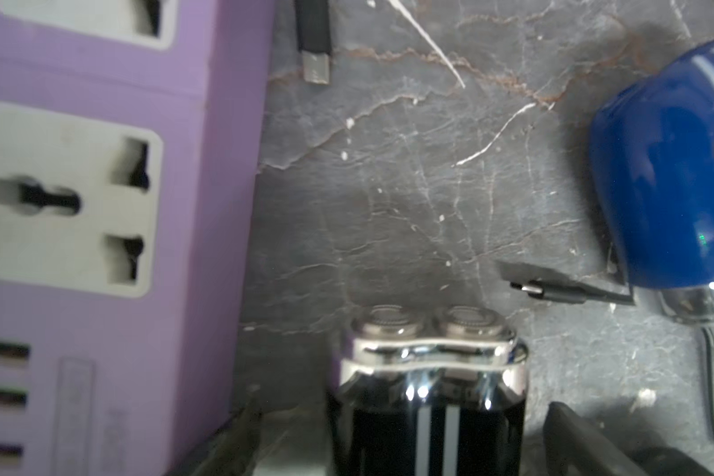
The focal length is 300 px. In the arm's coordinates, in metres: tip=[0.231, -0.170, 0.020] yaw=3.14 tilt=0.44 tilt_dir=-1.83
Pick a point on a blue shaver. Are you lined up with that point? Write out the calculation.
Blue shaver: at (707, 177)
Going straight down, the gripper lands at: (401, 425)
Offset right in the picture ≈ 0.076 m
Offset up in the picture ≈ 0.070 m
Picture right, in the arm's axes = (cos(yaw), sin(yaw)) = (cos(3.14), sin(3.14)) = (-1.000, 0.002)
Picture up, in the arm's axes = (-sin(yaw), cos(yaw)) = (-0.002, -1.000)
Move = offset right × picture right + offset up × picture up = 0.076 × (-1.000, 0.002) + 0.070 × (-0.002, -1.000) = (-0.076, -0.070) m
Goal = tip + move = (0.231, -0.170) + (-0.076, -0.070) = (0.155, -0.240) m
Length of the move = √((-0.076)² + (-0.070)²) = 0.103 m
Lined up (within 0.02 m)? 0.103 ≥ 0.02, so no
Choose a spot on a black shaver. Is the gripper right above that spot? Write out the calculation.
Black shaver: at (424, 432)
Going straight down, the gripper lands at: (401, 425)
Offset right in the picture ≈ 0.002 m
Offset up in the picture ≈ 0.013 m (as if seen from straight overhead; perspective puts the point's pixel below the landing spot)
Picture right, in the arm's axes = (cos(yaw), sin(yaw)) = (cos(3.14), sin(3.14)) = (-1.000, 0.002)
Picture up, in the arm's axes = (-sin(yaw), cos(yaw)) = (-0.002, -1.000)
Move = offset right × picture right + offset up × picture up = 0.002 × (-1.000, 0.002) + 0.013 × (-0.002, -1.000) = (-0.002, -0.013) m
Goal = tip + move = (0.231, -0.170) + (-0.002, -0.013) = (0.229, -0.183) m
Length of the move = √((-0.002)² + (-0.013)²) = 0.013 m
Lined up (within 0.02 m)? 0.013 < 0.02, so yes
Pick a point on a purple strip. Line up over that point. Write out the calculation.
Purple strip: at (114, 233)
Going straight down, the gripper lands at: (401, 425)
Offset right in the picture ≈ -0.064 m
Offset up in the picture ≈ 0.057 m
Picture right, in the arm's axes = (cos(yaw), sin(yaw)) = (cos(3.14), sin(3.14)) = (-1.000, 0.002)
Picture up, in the arm's axes = (-sin(yaw), cos(yaw)) = (-0.002, -1.000)
Move = offset right × picture right + offset up × picture up = -0.064 × (-1.000, 0.002) + 0.057 × (-0.002, -1.000) = (0.064, -0.057) m
Goal = tip + move = (0.231, -0.170) + (0.064, -0.057) = (0.295, -0.227) m
Length of the move = √(0.064² + (-0.057)²) = 0.086 m
Already lined up (within 0.02 m)? 0.086 ≥ 0.02, so no
